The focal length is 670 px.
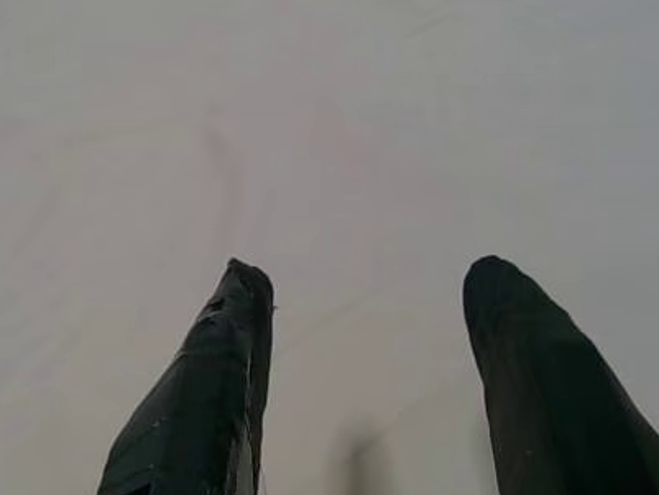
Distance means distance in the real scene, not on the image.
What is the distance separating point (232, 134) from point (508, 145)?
0.130 metres

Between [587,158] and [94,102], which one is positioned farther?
[94,102]

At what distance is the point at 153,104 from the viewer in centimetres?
35.6

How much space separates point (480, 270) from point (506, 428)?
0.092 ft

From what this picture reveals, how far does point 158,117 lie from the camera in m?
0.347

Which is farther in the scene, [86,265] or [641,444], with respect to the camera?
[86,265]

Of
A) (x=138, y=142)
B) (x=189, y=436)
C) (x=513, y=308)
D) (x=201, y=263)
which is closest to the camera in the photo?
(x=189, y=436)

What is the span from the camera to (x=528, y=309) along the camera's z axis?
3.54 inches

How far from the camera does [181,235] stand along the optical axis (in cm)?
28.6

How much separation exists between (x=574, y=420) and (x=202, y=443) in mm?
38

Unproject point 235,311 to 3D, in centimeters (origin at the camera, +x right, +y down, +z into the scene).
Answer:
(-1.2, 0.8, 8.7)

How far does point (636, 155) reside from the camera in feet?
0.725

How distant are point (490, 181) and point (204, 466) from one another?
19.2 cm

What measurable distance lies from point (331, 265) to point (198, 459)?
0.594 ft

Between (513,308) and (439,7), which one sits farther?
(439,7)

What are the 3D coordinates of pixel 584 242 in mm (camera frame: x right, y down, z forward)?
(78, -2, 210)

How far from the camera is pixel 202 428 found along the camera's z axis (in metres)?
0.068

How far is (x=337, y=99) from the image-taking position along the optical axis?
29.7cm

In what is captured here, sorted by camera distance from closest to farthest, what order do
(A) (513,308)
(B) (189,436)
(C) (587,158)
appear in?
1. (B) (189,436)
2. (A) (513,308)
3. (C) (587,158)

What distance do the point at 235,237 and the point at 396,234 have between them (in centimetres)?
6.9

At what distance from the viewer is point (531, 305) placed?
0.091m

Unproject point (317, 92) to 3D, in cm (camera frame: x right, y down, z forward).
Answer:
(-0.5, -7.0, 30.5)

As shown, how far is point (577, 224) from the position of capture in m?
0.215
